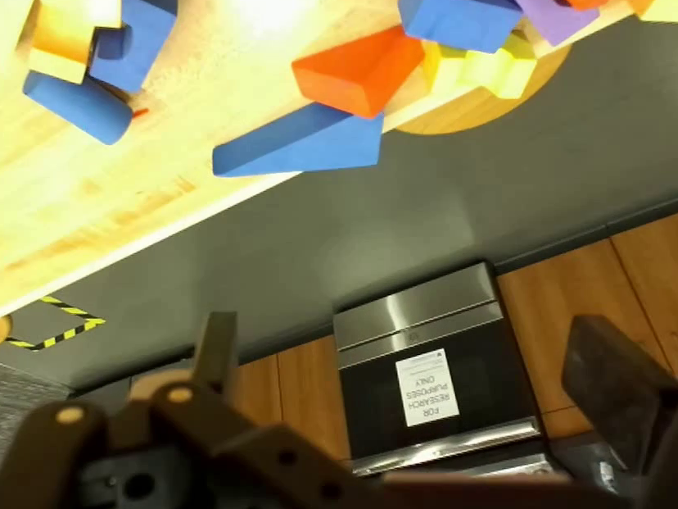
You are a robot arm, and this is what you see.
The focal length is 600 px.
Pick the nearer of the point at (133, 82) and the point at (481, 450).
The nearer one is the point at (133, 82).
distance the oven at (494, 384) and the point at (481, 450)
About 0.8 feet, straight-line.
What's the depth of the oven at (494, 384) in this frame?
That's 7.2 feet.
How far is the point at (182, 160) from me, looking through this camera?
That's 1.8 feet.
Let me know the depth of the point at (553, 190).
Roughly 7.1 feet from the viewpoint.
For this image, determine the depth of the point at (490, 447).
Somewhere near 6.8 feet.
Compared with the point at (549, 320), is the point at (6, 165) farther from the camera? True or false?
false
